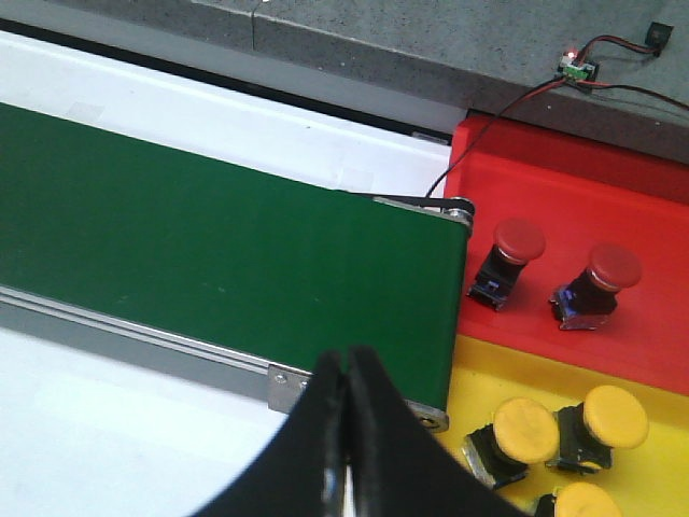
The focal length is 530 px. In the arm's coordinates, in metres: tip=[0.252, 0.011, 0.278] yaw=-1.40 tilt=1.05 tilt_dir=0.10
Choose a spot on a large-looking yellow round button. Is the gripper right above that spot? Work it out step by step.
Large-looking yellow round button: at (524, 428)
Where the gripper would land: below the picture
Offset right in the picture ≈ 0.121 m
Offset up in the picture ≈ 0.063 m
Picture right, in the arm's axes = (cos(yaw), sin(yaw)) = (cos(-1.40), sin(-1.40)) = (0.170, -0.985)
Picture up, in the arm's axes = (-sin(yaw), cos(yaw)) = (0.985, 0.170)
Move = offset right × picture right + offset up × picture up = 0.121 × (0.170, -0.985) + 0.063 × (0.985, 0.170) = (0.083, -0.108) m
Goal = tip + move = (0.252, 0.011) + (0.083, -0.108) = (0.335, -0.097) m
Length of the move = √(0.083² + (-0.108)²) = 0.136 m
Lined up (within 0.02 m)? 0.136 ≥ 0.02, so no
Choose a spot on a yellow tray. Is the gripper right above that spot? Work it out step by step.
Yellow tray: at (647, 479)
Where the gripper would land: below the picture
Offset right in the picture ≈ 0.238 m
Offset up in the picture ≈ 0.059 m
Picture right, in the arm's axes = (cos(yaw), sin(yaw)) = (cos(-1.40), sin(-1.40)) = (0.170, -0.985)
Picture up, in the arm's axes = (-sin(yaw), cos(yaw)) = (0.985, 0.170)
Move = offset right × picture right + offset up × picture up = 0.238 × (0.170, -0.985) + 0.059 × (0.985, 0.170) = (0.099, -0.224) m
Goal = tip + move = (0.252, 0.011) + (0.099, -0.224) = (0.351, -0.213) m
Length of the move = √(0.099² + (-0.224)²) = 0.245 m
Lined up (within 0.02 m)? 0.245 ≥ 0.02, so no
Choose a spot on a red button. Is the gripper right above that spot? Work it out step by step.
Red button: at (520, 239)
Where the gripper would land: below the picture
Offset right in the picture ≈ 0.147 m
Offset up in the picture ≈ 0.200 m
Picture right, in the arm's axes = (cos(yaw), sin(yaw)) = (cos(-1.40), sin(-1.40)) = (0.170, -0.985)
Picture up, in the arm's axes = (-sin(yaw), cos(yaw)) = (0.985, 0.170)
Move = offset right × picture right + offset up × picture up = 0.147 × (0.170, -0.985) + 0.200 × (0.985, 0.170) = (0.222, -0.111) m
Goal = tip + move = (0.252, 0.011) + (0.222, -0.111) = (0.474, -0.100) m
Length of the move = √(0.222² + (-0.111)²) = 0.248 m
Lined up (within 0.02 m)? 0.248 ≥ 0.02, so no
